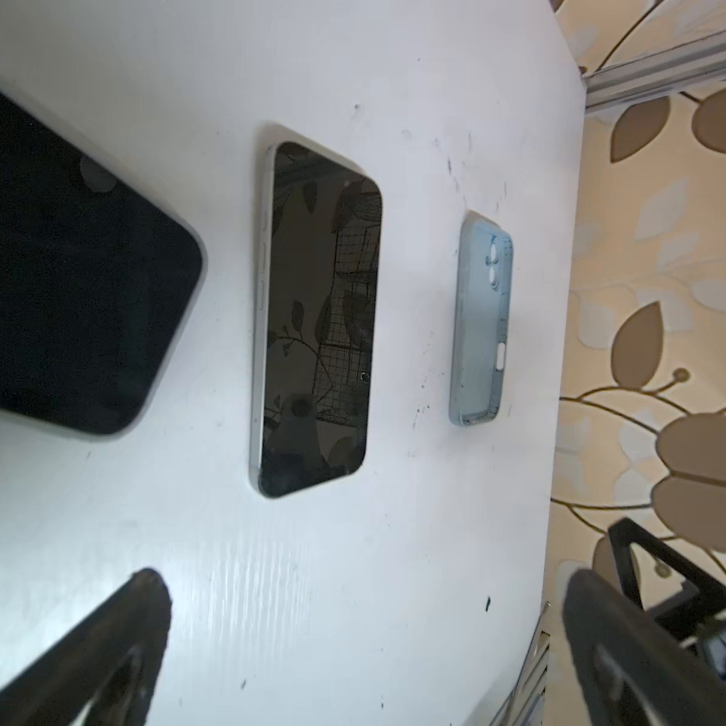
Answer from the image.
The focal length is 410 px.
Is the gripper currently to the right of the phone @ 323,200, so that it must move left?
yes
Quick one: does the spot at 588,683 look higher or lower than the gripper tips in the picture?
lower
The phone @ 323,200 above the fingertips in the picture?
yes
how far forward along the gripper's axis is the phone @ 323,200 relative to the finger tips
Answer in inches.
5.5 in
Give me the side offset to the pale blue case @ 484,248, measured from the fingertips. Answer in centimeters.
9.9 cm right
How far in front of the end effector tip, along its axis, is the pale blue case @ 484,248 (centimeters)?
27.1 cm
